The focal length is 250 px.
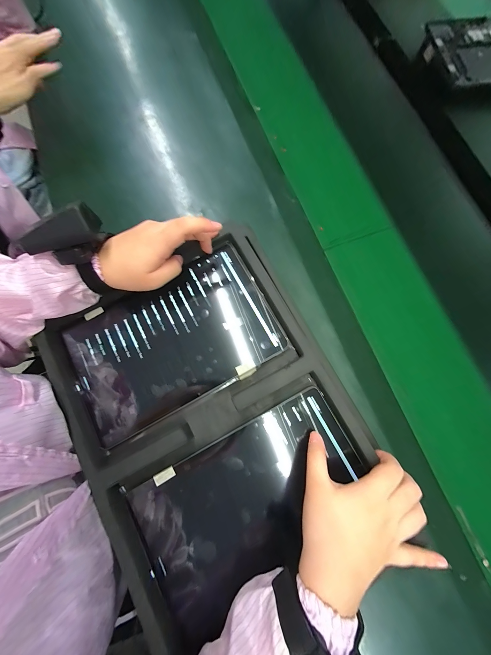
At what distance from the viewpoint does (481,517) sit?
331 millimetres

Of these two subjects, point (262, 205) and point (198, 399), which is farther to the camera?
point (262, 205)

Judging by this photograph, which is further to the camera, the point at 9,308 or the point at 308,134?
the point at 308,134

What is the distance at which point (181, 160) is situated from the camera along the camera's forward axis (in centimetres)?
44.6

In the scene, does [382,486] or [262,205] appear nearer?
[382,486]

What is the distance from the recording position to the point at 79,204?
0.231 metres

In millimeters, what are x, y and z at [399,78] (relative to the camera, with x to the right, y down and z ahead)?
(347, -560, 557)

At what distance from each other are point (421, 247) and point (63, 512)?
0.949m

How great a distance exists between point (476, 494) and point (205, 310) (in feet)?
1.470

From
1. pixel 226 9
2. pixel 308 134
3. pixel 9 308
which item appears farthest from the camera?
pixel 308 134

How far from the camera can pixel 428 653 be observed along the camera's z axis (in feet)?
0.971

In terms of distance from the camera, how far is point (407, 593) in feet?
0.995

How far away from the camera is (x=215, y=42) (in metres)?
0.451

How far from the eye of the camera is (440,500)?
0.329 m

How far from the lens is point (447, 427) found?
36.7 centimetres

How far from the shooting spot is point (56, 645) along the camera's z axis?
0.578ft

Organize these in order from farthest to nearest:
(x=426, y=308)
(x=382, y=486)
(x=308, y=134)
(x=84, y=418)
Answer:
1. (x=308, y=134)
2. (x=426, y=308)
3. (x=84, y=418)
4. (x=382, y=486)

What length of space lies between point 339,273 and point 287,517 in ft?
1.199

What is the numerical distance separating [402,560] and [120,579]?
290 millimetres

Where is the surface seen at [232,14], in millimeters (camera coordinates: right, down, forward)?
(-30, -747, 591)

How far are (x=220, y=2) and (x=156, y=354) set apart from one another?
815mm

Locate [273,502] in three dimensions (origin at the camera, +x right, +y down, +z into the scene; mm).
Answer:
(37, 230, 326)

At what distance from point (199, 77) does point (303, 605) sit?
2.514 feet
